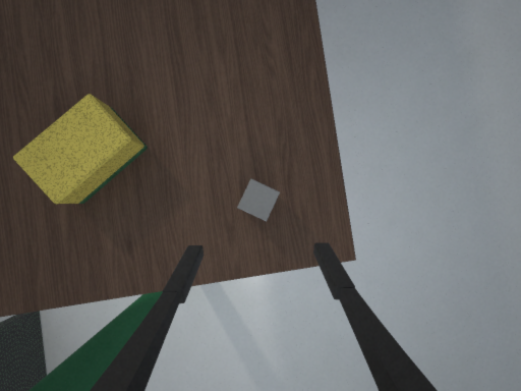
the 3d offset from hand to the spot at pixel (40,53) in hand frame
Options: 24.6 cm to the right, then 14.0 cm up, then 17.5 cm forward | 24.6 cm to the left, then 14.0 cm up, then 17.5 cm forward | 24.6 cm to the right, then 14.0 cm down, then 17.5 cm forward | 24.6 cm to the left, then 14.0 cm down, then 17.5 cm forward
24.6 cm to the left, then 14.0 cm up, then 17.5 cm forward

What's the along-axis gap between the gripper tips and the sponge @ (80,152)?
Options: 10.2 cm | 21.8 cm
10.2 cm

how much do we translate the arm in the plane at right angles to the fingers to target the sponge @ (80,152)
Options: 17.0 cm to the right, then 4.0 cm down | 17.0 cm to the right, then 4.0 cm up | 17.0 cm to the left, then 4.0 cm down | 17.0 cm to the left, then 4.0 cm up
17.0 cm to the left, then 4.0 cm up

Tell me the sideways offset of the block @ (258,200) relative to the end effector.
0.1 cm to the right

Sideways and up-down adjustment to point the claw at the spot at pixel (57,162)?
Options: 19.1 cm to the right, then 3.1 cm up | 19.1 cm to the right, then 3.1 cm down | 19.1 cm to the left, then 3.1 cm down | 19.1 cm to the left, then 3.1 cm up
19.1 cm to the left, then 3.1 cm up

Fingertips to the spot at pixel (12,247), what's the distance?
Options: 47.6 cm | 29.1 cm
29.1 cm

